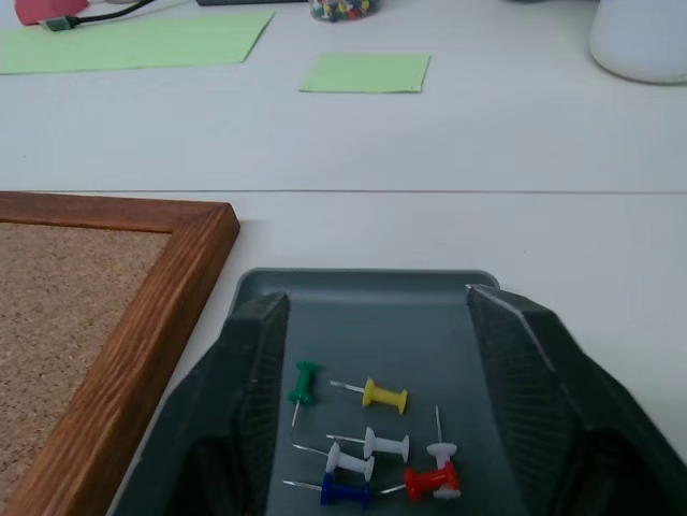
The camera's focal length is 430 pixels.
Operator: Tell me: point (193, 210) or point (440, 444), which is nearer the camera?
A) point (440, 444)
B) point (193, 210)
Robot: A)
Operator: Point (317, 46) or the pushpins seen at (369, 446), farther from camera?
A) the pushpins seen at (369, 446)
B) point (317, 46)
Robot: B)
Operator: Guess how far point (614, 381) is from the lens.
A) 10.4cm
B) 6.5cm
Robot: B)
